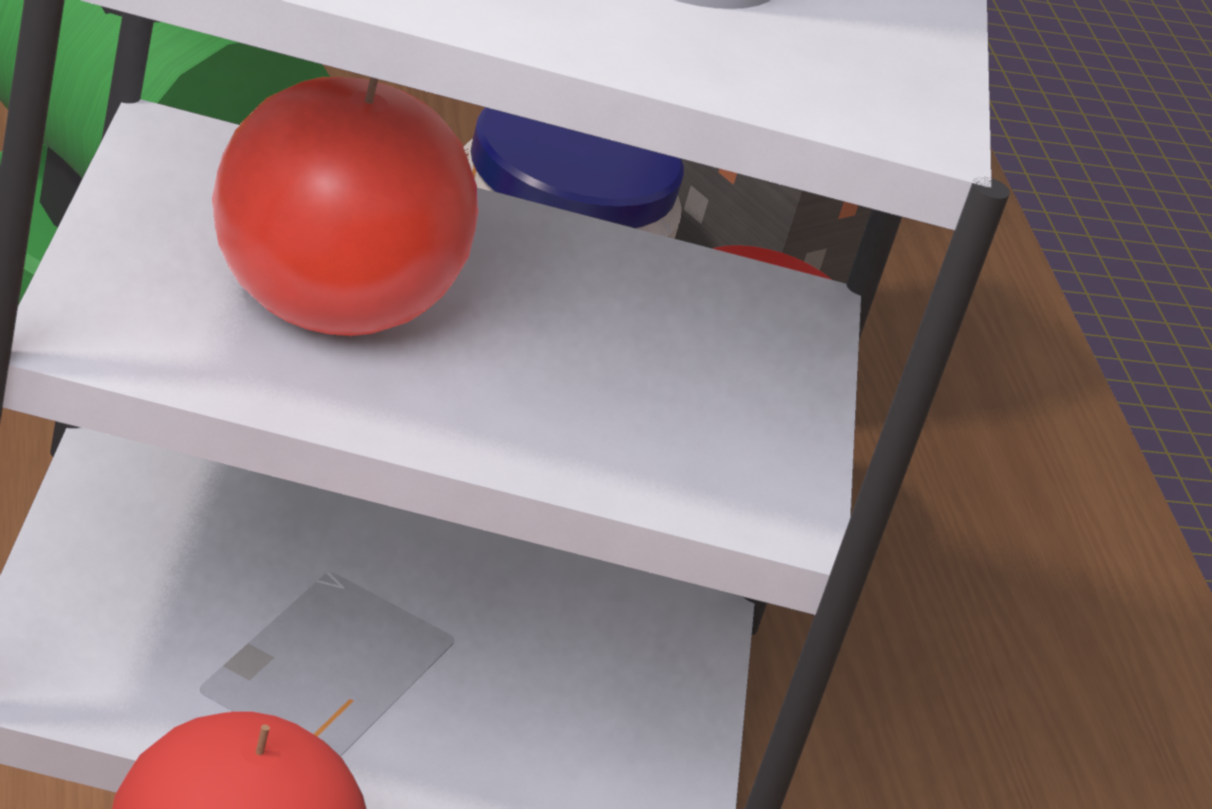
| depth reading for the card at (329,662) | 1010 mm. |
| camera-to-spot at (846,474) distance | 927 mm. |
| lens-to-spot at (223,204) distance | 892 mm. |
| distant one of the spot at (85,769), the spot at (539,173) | The spot at (539,173). |
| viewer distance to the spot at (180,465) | 1080 mm. |
